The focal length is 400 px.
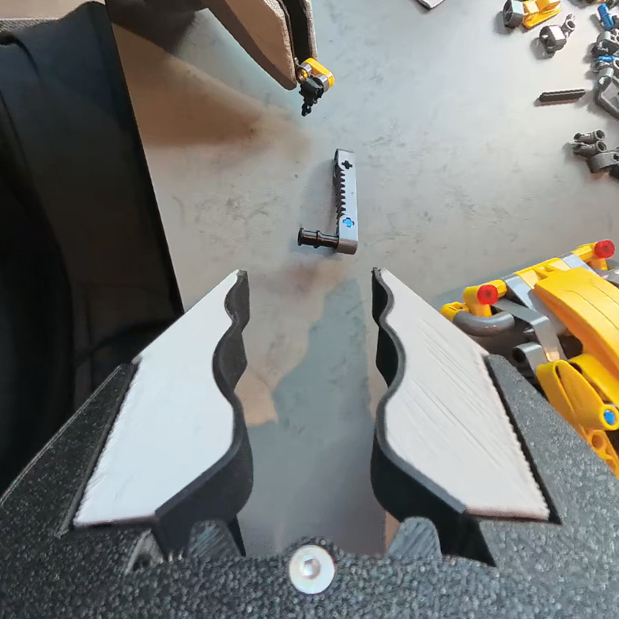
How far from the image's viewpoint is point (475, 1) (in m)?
0.238

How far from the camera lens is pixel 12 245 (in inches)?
7.59

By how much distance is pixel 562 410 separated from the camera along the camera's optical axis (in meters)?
0.130

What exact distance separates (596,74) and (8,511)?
33.9cm

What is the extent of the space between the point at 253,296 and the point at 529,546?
125mm

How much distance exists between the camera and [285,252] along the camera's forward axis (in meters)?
0.170

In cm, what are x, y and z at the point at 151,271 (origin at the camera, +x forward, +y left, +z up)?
(25.3, 10.1, 2.4)

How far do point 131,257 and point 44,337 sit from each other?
0.074 m

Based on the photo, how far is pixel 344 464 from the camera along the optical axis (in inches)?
6.00

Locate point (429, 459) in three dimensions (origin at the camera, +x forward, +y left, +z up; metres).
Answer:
(0.070, -0.021, -0.027)

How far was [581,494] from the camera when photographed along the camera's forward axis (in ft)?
0.210

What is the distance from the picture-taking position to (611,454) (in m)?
0.125

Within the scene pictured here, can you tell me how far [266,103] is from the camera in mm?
187

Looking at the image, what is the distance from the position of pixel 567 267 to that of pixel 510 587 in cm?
15.0

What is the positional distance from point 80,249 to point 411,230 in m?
0.189

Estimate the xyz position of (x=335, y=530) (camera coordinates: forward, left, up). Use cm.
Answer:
(14.6, -1.0, -8.2)

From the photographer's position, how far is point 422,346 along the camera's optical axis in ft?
0.321
